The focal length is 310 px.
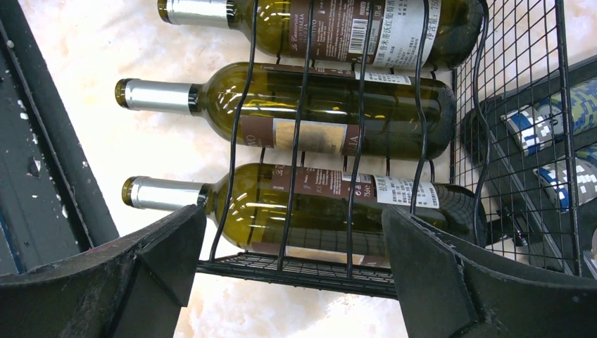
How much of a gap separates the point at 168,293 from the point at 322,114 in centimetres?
17.5

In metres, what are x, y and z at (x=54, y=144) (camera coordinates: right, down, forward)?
(-0.278, -0.030, 0.342)

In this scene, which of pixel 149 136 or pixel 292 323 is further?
pixel 149 136

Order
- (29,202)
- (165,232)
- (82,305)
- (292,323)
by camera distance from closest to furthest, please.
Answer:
(82,305) → (165,232) → (292,323) → (29,202)

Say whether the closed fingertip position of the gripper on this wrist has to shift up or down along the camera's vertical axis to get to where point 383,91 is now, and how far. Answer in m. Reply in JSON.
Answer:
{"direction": "up", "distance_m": 0.085}

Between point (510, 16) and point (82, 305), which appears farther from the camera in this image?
point (510, 16)

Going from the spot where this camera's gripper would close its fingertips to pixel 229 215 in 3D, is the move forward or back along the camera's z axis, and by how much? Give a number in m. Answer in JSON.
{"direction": "forward", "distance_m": 0.092}

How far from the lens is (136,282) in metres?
0.09

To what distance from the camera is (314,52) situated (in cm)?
28.1

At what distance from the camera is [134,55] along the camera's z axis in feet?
1.16

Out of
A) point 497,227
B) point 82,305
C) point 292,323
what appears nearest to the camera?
point 82,305

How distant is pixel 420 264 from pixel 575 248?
10.8 centimetres

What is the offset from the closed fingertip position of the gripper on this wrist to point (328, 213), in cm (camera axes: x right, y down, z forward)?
(2.6, 1.1, 7.8)

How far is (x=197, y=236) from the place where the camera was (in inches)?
5.48

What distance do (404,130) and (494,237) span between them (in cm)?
12.1

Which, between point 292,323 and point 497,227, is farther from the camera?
point 292,323

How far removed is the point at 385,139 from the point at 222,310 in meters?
0.22

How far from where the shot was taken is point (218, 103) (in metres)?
0.26

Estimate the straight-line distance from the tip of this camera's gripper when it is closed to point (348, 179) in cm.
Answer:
9.9

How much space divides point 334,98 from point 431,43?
0.330ft

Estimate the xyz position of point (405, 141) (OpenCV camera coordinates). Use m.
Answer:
(0.088, -0.024, 0.249)

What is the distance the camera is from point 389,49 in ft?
0.87

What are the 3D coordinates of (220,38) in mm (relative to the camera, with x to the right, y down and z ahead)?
(-90, -153, 349)

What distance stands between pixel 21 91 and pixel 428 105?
1.463ft

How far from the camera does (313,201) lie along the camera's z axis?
0.748 ft

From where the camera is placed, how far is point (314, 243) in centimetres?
22.9

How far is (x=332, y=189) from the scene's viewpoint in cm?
22.9
